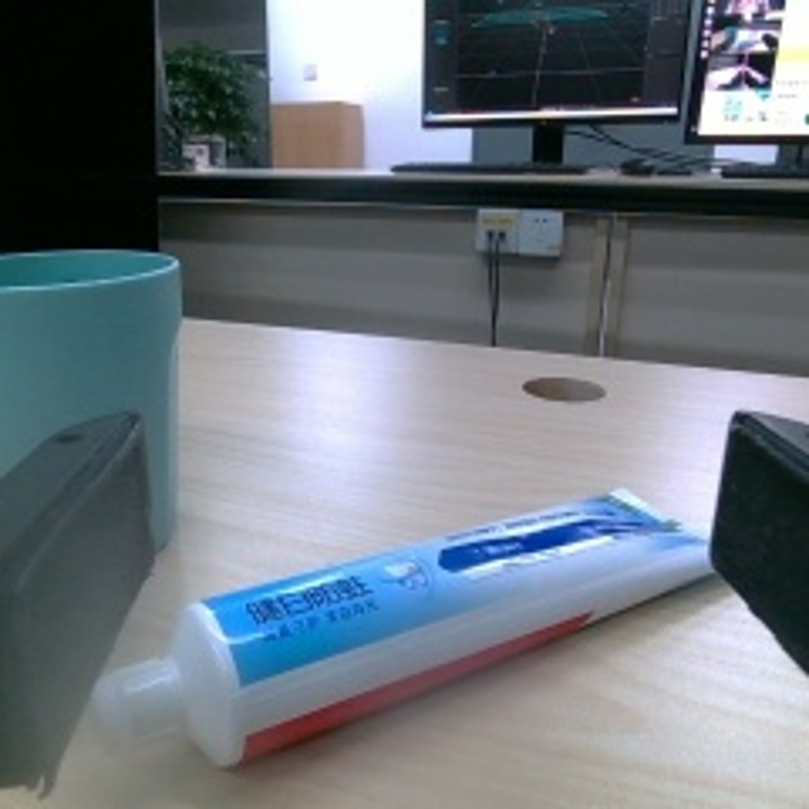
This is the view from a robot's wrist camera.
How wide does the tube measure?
The physical width of the tube comes out to 0.034 meters.

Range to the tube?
In this image, the depth of the tube is roughly 0.167 meters.

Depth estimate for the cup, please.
The cup lies at roughly 0.209 meters from the camera.

